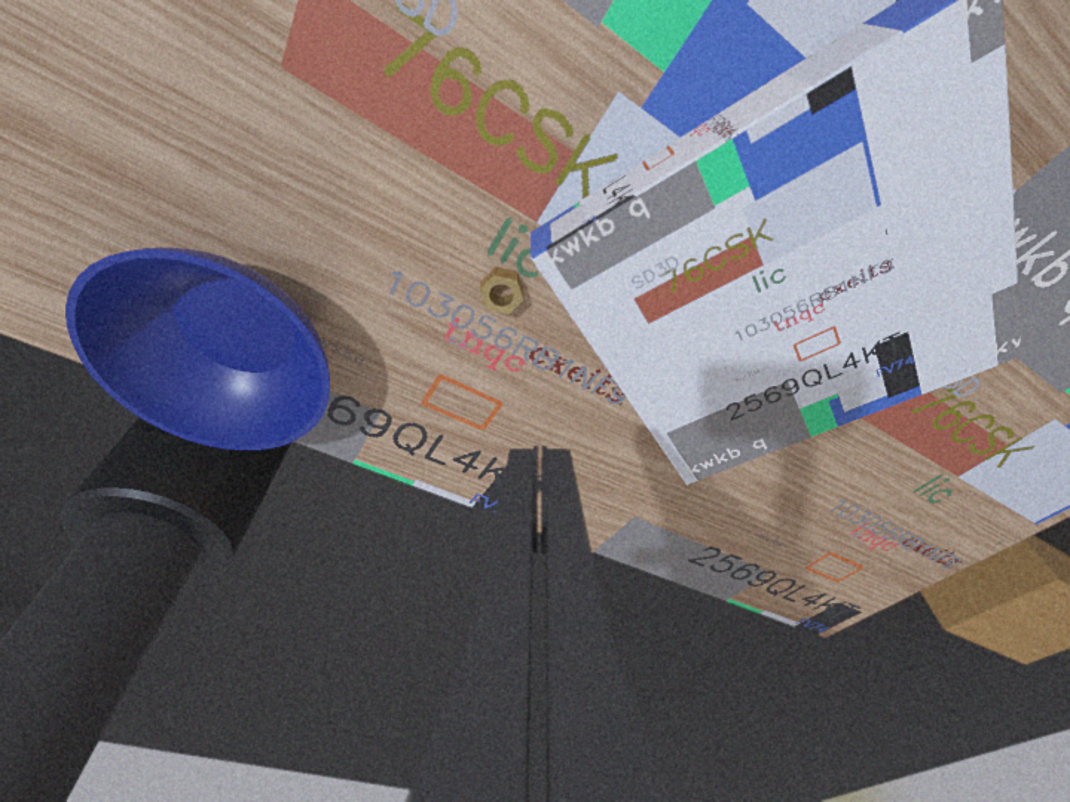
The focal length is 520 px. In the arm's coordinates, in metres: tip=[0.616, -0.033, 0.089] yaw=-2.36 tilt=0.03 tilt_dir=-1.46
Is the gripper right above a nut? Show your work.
Nut: pixel (498, 300)
Where the gripper would land: (536, 257)
Error right in the picture ≈ -0.016 m
Error up in the picture ≈ -0.018 m
Picture right, in the arm's axes = (cos(yaw), sin(yaw)) = (cos(-2.36), sin(-2.36)) = (-0.710, -0.704)
Picture up, in the arm's axes = (-sin(yaw), cos(yaw)) = (0.704, -0.710)
Move = error right × picture right + error up × picture up = -0.016 × (-0.710, -0.704) + (-0.018) × (0.704, -0.710) = (-0.001, 0.024) m
New position = tip + move = (0.616, -0.033) + (-0.001, 0.024) = (0.615, -0.009) m
Length of the move = √((-0.001)² + 0.024²) = 0.024 m
Lined up (within 0.02 m)? 0.024 ≥ 0.02, so no
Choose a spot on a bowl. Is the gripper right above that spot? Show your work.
Bowl: pixel (199, 346)
Where the gripper would land: (536, 257)
Error right in the picture ≈ -0.150 m
Error up in the picture ≈ -0.039 m
Picture right, in the arm's axes = (cos(yaw), sin(yaw)) = (cos(-2.36), sin(-2.36)) = (-0.710, -0.704)
Picture up, in the arm's axes = (-sin(yaw), cos(yaw)) = (0.704, -0.710)
Move = error right × picture right + error up × picture up = -0.150 × (-0.710, -0.704) + (-0.039) × (0.704, -0.710) = (0.079, 0.133) m
New position = tip + move = (0.616, -0.033) + (0.079, 0.133) = (0.695, 0.100) m
Length of the move = √(0.079² + 0.133²) = 0.155 m
Lined up (within 0.02 m)? 0.155 ≥ 0.02, so no
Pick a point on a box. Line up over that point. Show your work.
Box: pixel (809, 244)
Where the gripper would land: (536, 257)
Error right in the picture ≈ 0.095 m
Error up in the picture ≈ 0.015 m
Picture right, in the arm's axes = (cos(yaw), sin(yaw)) = (cos(-2.36), sin(-2.36)) = (-0.710, -0.704)
Picture up, in the arm's axes = (-sin(yaw), cos(yaw)) = (0.704, -0.710)
Move = error right × picture right + error up × picture up = 0.095 × (-0.710, -0.704) + 0.015 × (0.704, -0.710) = (-0.057, -0.078) m
New position = tip + move = (0.616, -0.033) + (-0.057, -0.078) = (0.559, -0.111) m
Length of the move = √((-0.057)² + (-0.078)²) = 0.097 m
Lined up to begin with (within 0.02 m)? 0.097 ≥ 0.02, so no
